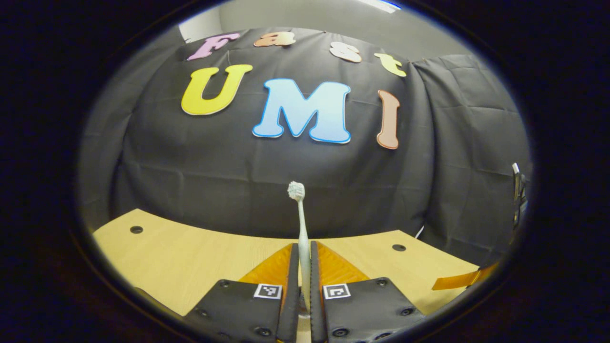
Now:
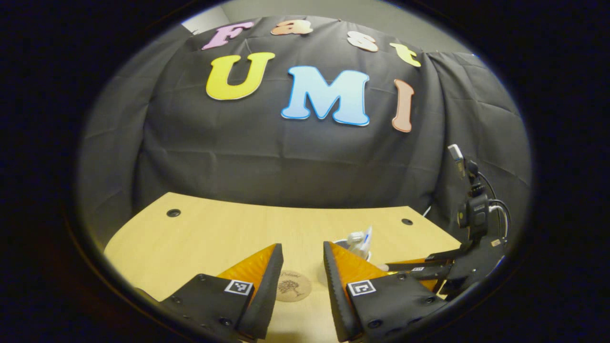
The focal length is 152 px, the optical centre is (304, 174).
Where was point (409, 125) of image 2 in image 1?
[395, 141]
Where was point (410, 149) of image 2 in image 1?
[398, 168]
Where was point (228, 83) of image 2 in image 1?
[203, 96]
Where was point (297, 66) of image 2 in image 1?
[274, 79]
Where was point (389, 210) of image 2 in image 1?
[377, 237]
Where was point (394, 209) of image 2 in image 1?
[383, 235]
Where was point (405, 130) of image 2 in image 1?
[391, 146]
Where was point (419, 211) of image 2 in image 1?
[411, 234]
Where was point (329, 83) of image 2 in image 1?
[306, 96]
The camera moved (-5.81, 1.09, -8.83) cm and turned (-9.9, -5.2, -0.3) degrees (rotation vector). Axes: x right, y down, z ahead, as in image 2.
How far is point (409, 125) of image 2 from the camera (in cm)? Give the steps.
Same point in image 1: (395, 141)
Lens distortion: too large to triangulate
Depth ~ 63.3 cm
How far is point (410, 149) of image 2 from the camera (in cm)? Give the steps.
Same point in image 1: (398, 168)
Lens distortion: too large to triangulate
Depth ~ 67.8 cm
